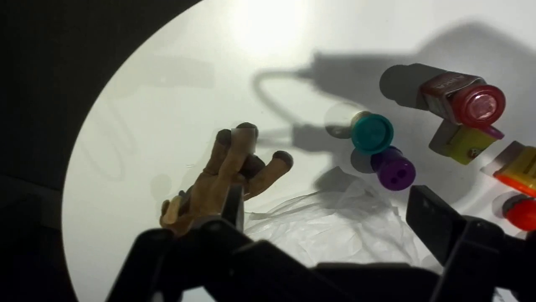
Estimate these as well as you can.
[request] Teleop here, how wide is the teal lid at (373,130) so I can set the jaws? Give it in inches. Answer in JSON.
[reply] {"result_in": 2.0}
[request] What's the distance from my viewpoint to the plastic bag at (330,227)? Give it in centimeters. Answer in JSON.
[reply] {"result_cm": 48.4}
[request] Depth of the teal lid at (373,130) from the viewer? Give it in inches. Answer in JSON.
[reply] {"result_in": 15.1}
